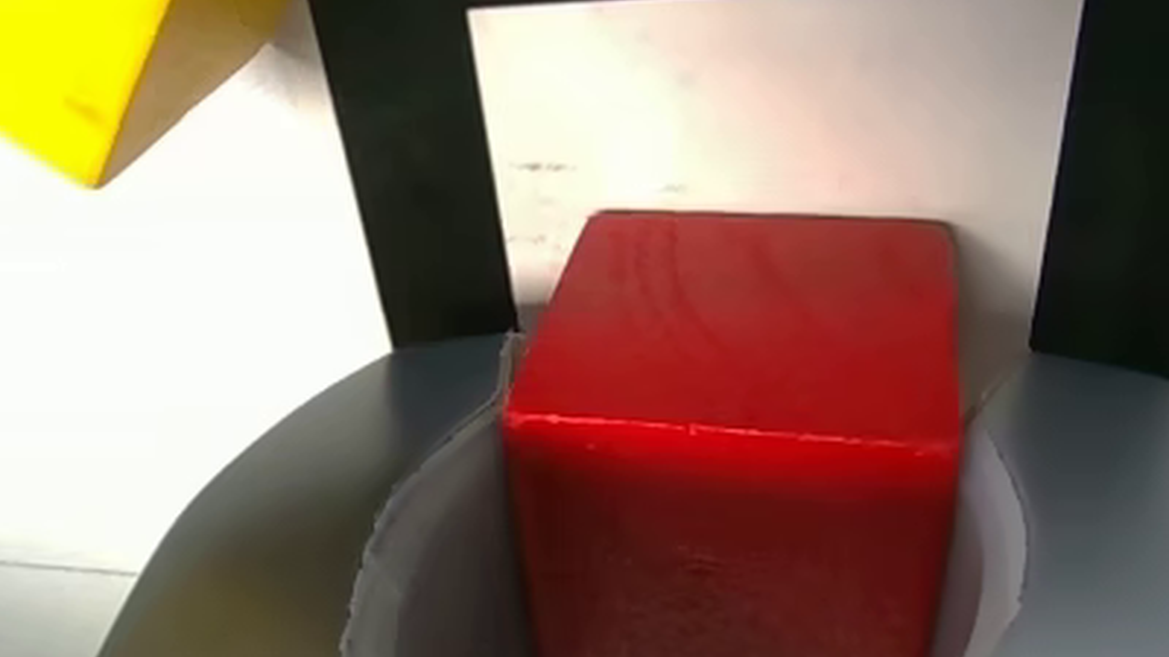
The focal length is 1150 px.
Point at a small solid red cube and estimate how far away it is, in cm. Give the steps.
Location: (735, 401)
Opposite edges: (510, 464), (957, 480)
Size in the image = sqrt((957 - 510)**2 + (480 - 464)**2) = 447 px
Actual size ~ 3.9 cm
Distance = focal length * actual size / size in the image = 1150 * 3.9 / 447 = 10.0 cm
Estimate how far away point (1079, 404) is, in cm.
9.8
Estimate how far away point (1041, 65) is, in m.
0.113
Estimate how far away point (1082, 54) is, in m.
0.111
